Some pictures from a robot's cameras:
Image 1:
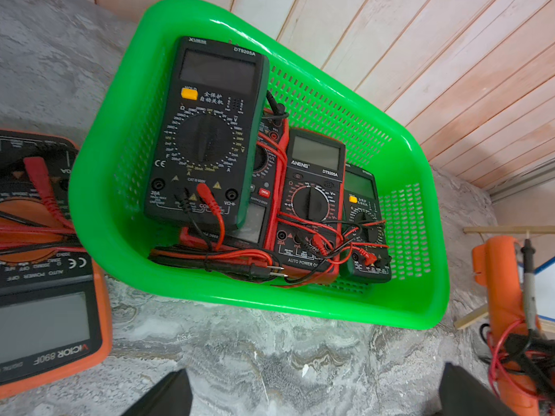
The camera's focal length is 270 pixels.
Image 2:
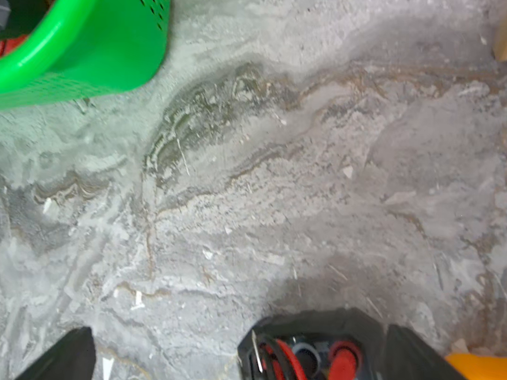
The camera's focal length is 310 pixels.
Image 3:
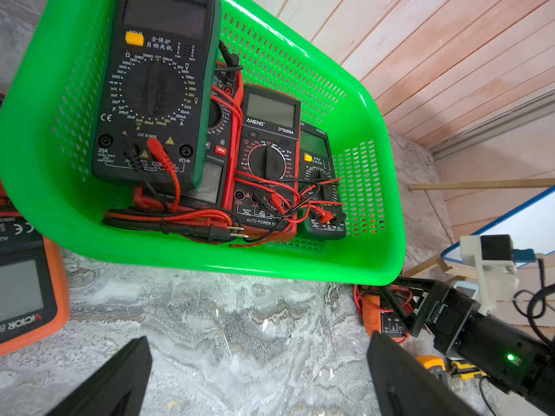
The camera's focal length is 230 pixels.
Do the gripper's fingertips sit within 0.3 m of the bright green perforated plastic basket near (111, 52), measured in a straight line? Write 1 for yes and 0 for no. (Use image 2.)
1
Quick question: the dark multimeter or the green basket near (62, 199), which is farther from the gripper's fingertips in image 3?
the dark multimeter
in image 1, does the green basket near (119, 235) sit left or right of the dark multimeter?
left
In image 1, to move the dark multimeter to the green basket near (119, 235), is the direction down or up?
down
